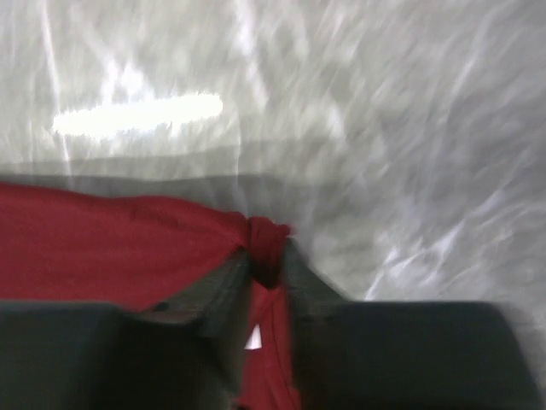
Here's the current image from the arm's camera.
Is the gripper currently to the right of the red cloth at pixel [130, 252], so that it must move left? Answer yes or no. yes
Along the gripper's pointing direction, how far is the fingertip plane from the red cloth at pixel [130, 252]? 0.014 meters
